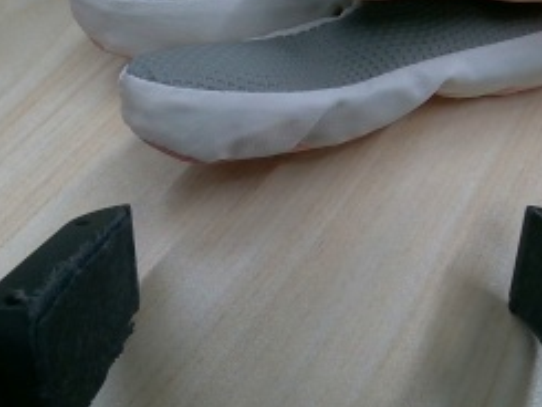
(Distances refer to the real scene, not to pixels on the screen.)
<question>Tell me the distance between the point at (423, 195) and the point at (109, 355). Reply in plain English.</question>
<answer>I'd say 7.8 cm.</answer>
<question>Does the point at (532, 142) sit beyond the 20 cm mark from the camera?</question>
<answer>no</answer>
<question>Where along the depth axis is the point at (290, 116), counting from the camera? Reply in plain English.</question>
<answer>It's roughly 10.2 cm from the lens.</answer>
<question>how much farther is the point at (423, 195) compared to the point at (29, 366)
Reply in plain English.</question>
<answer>About 5.4 cm.</answer>
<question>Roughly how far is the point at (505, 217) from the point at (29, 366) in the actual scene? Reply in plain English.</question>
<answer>Around 10.2 cm, point to point.</answer>
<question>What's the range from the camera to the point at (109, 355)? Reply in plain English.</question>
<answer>Its depth is about 8.0 cm.</answer>
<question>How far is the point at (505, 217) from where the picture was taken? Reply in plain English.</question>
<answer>I'd say 11.2 cm.</answer>
